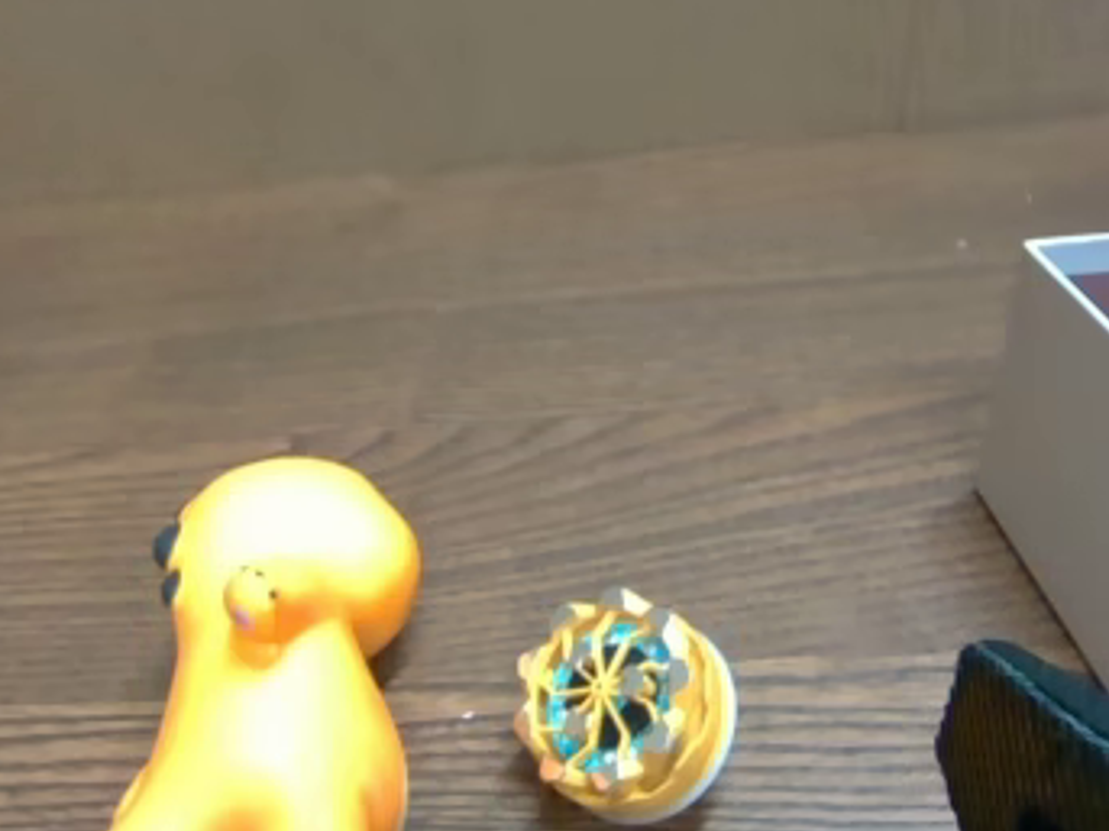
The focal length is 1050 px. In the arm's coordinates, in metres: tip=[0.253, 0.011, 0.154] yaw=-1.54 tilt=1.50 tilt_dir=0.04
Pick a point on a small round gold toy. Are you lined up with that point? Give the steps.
Small round gold toy: at (625, 719)
Spot straight below the gripper: below the picture
Gap right in the picture ≈ 0.032 m
Gap up in the picture ≈ 0.098 m
Picture right, in the arm's axes = (cos(yaw), sin(yaw)) = (cos(-1.54), sin(-1.54)) = (0.031, -1.000)
Picture up, in the arm's axes = (-sin(yaw), cos(yaw)) = (1.000, 0.031)
Move = gap right · picture right + gap up · picture up = 0.032 · (0.031, -1.000) + 0.098 · (1.000, 0.031) = (0.099, -0.029) m
Goal = tip + move = (0.253, 0.011) + (0.099, -0.029) = (0.352, -0.018) m
Distance to move = √(0.099² + (-0.029)²) = 0.103 m
Lined up (within 0.02 m)? 0.103 ≥ 0.02, so no
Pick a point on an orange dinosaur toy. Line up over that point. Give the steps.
Orange dinosaur toy: at (266, 797)
Spot straight below the gripper: below the picture
Gap right in the picture ≈ -0.042 m
Gap up in the picture ≈ 0.062 m
Picture right, in the arm's axes = (cos(yaw), sin(yaw)) = (cos(-1.54), sin(-1.54)) = (0.031, -1.000)
Picture up, in the arm's axes = (-sin(yaw), cos(yaw)) = (1.000, 0.031)
Move = gap right · picture right + gap up · picture up = -0.042 · (0.031, -1.000) + 0.062 · (1.000, 0.031) = (0.061, 0.044) m
Goal = tip + move = (0.253, 0.011) + (0.061, 0.044) = (0.314, 0.055) m
Distance to move = √(0.061² + 0.044²) = 0.075 m
Lined up before moving (within 0.02 m)? 0.075 ≥ 0.02, so no
